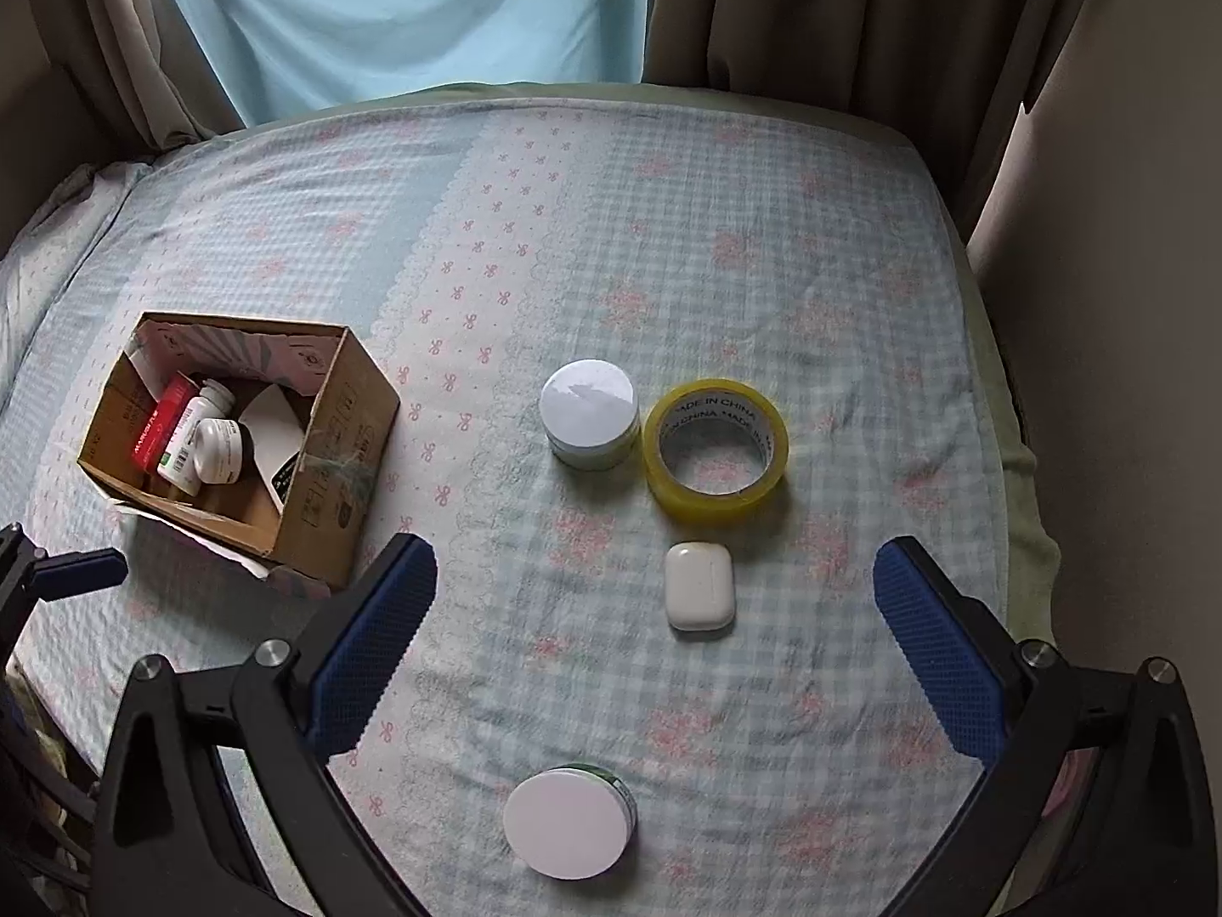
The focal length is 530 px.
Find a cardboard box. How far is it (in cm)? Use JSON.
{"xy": [345, 404], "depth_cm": 32.0}
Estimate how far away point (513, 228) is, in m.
0.505
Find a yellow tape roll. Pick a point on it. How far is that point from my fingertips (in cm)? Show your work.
Where the fingertips would meet: at (656, 535), depth ≈ 12.9 cm
Yellow tape roll: at (727, 400), depth ≈ 37.4 cm
Forward = object depth - fingertip depth = 37.4 - 12.9 = 24.5 cm
Right of the fingertips ≈ 5.3 cm
Down from the fingertips ≈ -2.9 cm
Distance = sqrt(forward^2 + right^2 + down^2) = sqrt(24.5^2 + 5.3^2 + (-2.9)^2) = 25.2 cm
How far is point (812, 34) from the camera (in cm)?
58.1
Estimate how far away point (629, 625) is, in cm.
31.7
